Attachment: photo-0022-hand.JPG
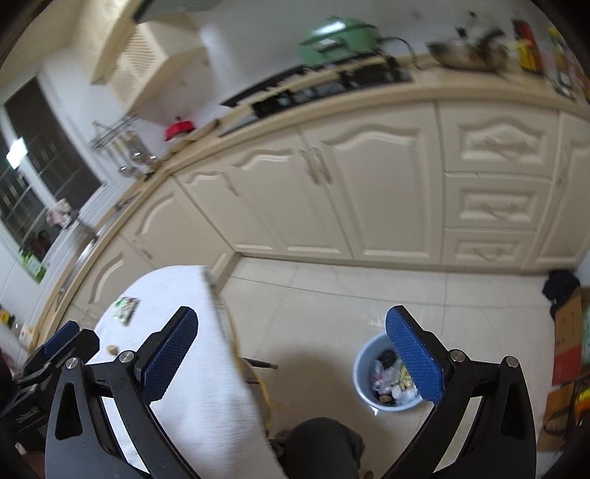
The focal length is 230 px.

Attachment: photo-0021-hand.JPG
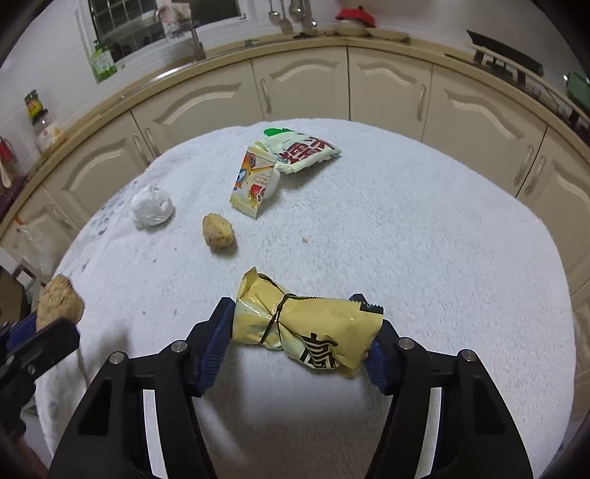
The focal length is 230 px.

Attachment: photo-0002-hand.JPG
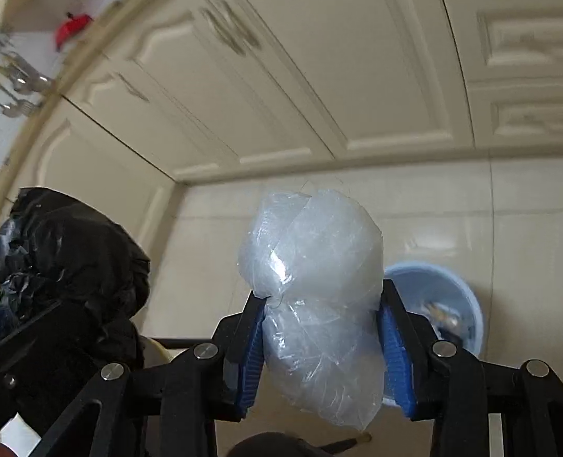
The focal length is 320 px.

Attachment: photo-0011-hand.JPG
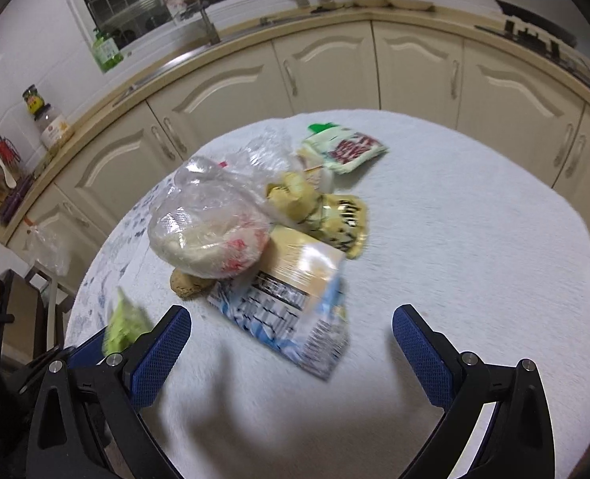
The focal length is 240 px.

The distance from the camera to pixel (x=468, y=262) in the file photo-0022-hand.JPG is 73.3 centimeters.
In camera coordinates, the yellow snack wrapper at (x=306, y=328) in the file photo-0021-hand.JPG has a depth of 9.2 centimeters.
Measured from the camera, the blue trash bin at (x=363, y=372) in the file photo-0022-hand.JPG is 60.7 centimeters away.
